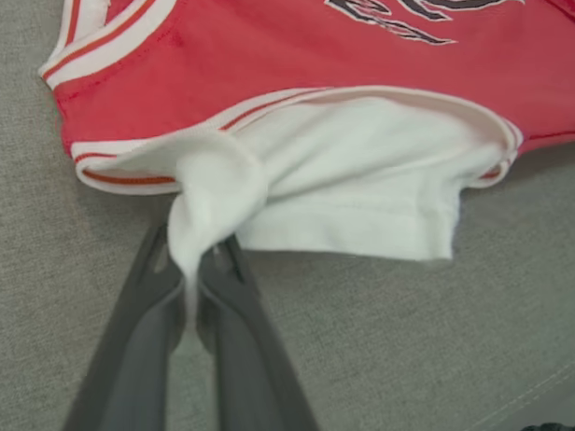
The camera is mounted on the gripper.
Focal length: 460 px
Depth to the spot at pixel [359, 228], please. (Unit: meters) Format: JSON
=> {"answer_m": 0.142}
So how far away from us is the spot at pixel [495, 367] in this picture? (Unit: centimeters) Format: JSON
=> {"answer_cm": 25.3}
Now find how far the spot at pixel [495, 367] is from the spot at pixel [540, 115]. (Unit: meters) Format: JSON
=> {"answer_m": 0.135}
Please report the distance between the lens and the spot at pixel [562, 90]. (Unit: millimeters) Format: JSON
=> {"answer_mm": 307}
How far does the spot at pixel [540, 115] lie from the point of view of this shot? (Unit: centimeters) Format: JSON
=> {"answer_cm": 27.9}
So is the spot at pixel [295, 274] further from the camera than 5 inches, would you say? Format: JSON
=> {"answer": true}
